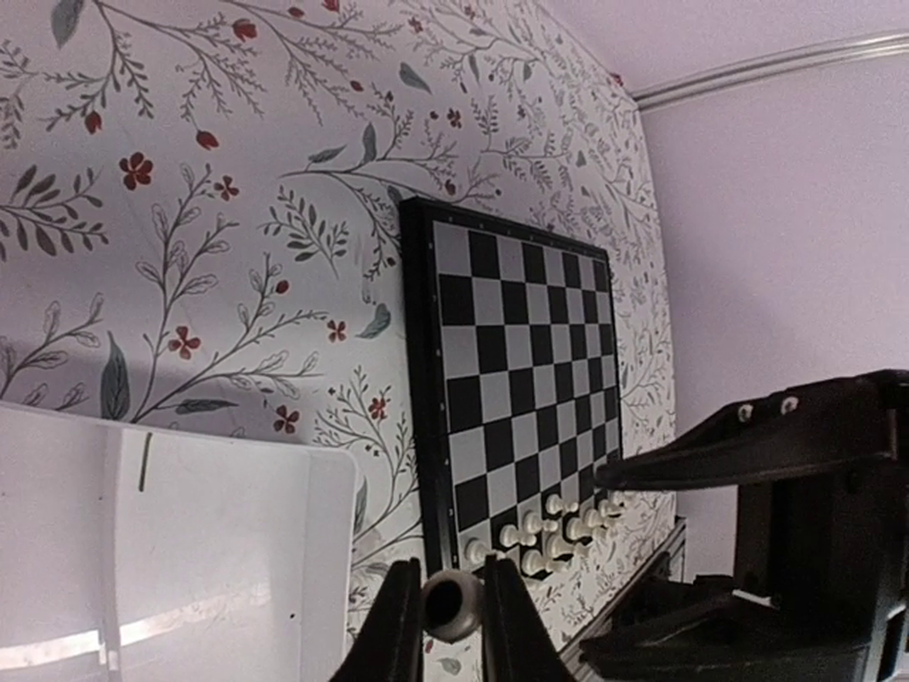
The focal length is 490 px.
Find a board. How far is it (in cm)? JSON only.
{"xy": [513, 363], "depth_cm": 33.7}
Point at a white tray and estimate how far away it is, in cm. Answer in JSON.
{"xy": [209, 574], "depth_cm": 18.0}
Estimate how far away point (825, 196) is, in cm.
56.5
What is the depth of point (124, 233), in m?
0.17
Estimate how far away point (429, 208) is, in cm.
28.6
